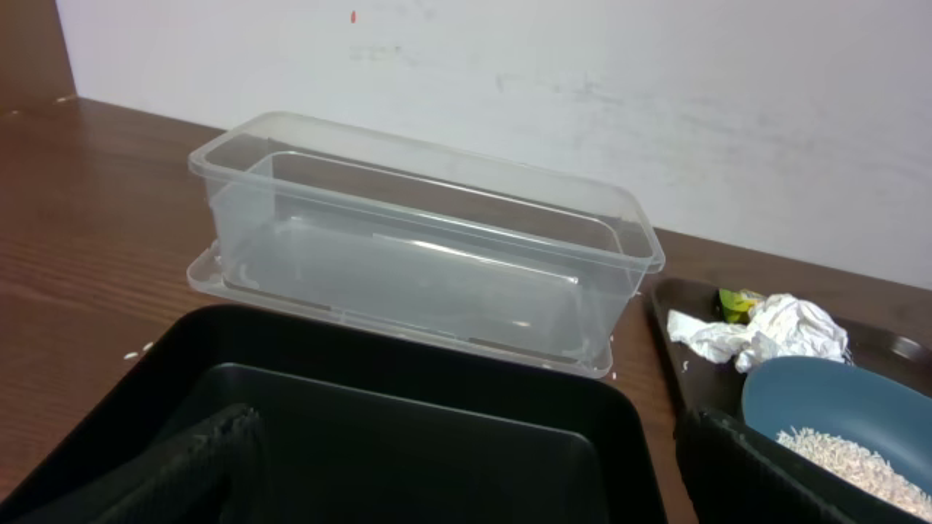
How do I reposition the tool tip sideways and up or down so it's aimed at the black tray at (423, 434)?
A) right 27mm, then up 142mm
B) right 27mm, then down 142mm
C) left 27mm, then up 142mm
D) left 27mm, then down 142mm
=> D
how much further forward from fingertips to the black tray at (423, 434)
A) 136mm
B) 86mm
C) 55mm
=> A
